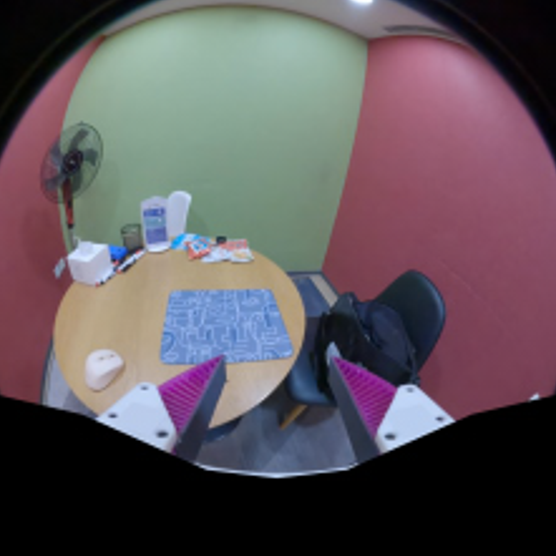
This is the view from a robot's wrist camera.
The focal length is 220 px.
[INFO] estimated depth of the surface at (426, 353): 66.3 cm.
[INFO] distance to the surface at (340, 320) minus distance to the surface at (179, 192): -48.1 cm.
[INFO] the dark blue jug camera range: Not visible.
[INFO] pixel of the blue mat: (230, 318)
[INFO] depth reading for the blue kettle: Not in frame.
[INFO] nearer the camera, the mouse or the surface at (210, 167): The mouse.
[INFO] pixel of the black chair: (426, 308)
